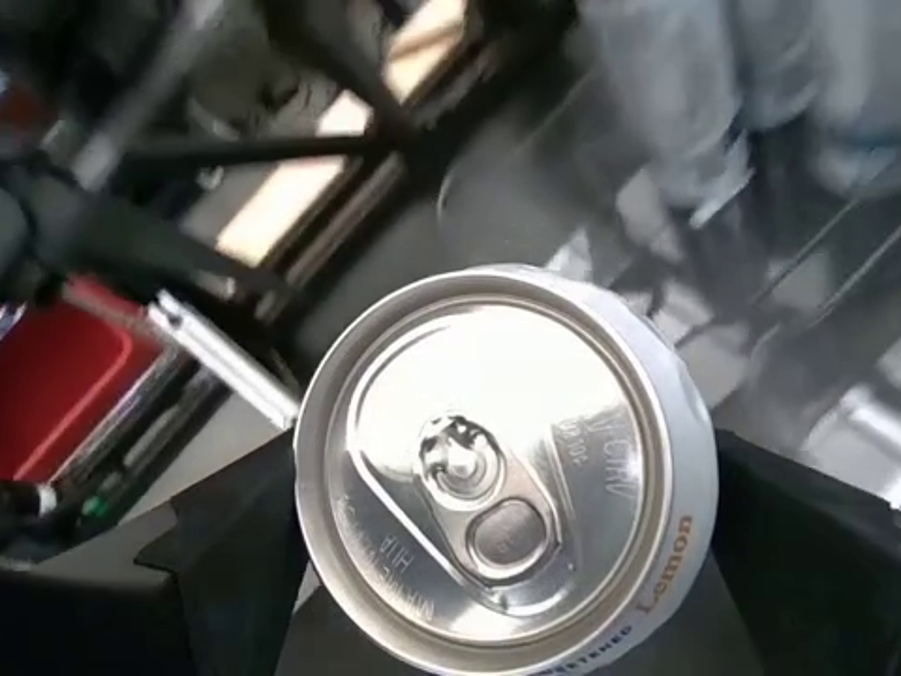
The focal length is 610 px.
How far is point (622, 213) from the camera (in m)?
0.40
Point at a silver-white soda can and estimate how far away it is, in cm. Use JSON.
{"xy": [505, 444], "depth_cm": 8.3}
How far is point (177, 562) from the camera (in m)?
0.06
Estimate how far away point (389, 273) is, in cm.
49.0
